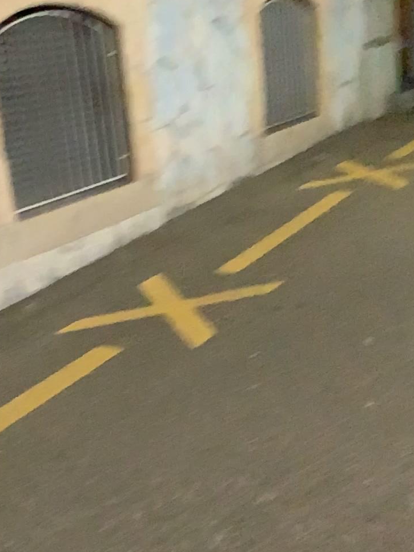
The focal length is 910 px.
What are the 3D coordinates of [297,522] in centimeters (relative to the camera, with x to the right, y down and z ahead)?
(26, 71, 261)

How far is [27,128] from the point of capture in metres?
4.91

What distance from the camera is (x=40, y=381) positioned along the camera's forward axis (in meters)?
3.82

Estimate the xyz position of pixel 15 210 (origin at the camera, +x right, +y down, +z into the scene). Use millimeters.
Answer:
(-1027, -353, 4846)

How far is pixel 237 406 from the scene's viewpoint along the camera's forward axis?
3.39 metres

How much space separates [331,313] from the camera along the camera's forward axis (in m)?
4.31

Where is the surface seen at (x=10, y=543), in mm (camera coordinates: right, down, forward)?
(-577, 789, 2584)

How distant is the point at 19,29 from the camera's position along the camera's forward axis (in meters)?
4.85

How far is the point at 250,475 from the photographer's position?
2888mm

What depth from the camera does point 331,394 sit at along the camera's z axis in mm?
3446

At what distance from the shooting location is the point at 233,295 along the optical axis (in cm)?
470

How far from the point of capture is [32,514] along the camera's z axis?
9.02ft
